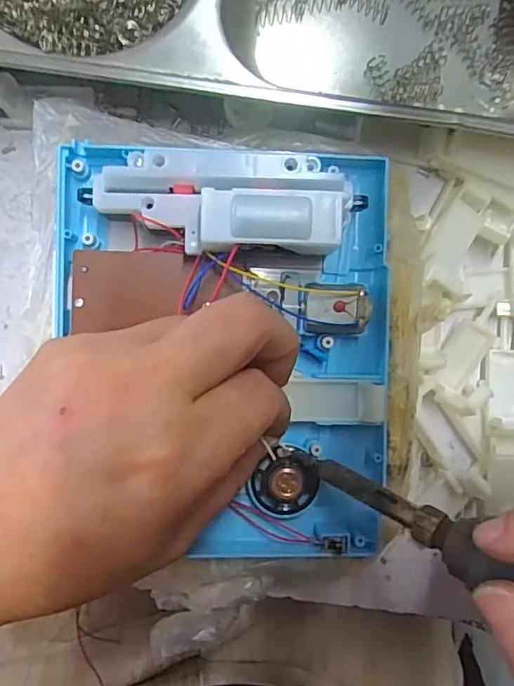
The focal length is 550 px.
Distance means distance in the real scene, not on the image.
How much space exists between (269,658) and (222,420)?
23.7 cm

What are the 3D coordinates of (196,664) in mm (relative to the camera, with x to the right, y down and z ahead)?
(-35, 187, 318)

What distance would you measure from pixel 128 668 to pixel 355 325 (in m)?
0.23

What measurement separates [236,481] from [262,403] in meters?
0.04

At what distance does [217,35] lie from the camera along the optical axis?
221 mm

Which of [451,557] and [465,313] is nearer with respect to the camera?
[451,557]

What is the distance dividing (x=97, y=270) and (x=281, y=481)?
113 millimetres

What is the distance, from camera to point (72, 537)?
0.500ft

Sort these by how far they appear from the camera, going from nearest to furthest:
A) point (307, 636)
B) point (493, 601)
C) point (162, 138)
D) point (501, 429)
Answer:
point (493, 601), point (162, 138), point (501, 429), point (307, 636)

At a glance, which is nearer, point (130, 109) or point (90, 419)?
point (90, 419)

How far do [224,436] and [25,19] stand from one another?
182 millimetres

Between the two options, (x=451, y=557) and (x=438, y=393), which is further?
(x=438, y=393)

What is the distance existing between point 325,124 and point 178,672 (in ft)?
1.01

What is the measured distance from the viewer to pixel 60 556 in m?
0.15

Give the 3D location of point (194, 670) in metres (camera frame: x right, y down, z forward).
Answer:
(-0.036, 0.189, 0.315)

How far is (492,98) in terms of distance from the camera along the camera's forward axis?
26.0cm

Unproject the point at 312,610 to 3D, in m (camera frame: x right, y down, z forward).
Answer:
(0.034, 0.165, 0.338)

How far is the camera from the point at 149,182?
0.20 m

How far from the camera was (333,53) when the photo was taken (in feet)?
0.84

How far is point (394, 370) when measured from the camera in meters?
0.23

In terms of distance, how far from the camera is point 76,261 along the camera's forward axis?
0.22 metres

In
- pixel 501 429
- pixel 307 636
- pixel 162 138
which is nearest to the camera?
pixel 162 138

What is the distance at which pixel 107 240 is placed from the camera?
22.7cm
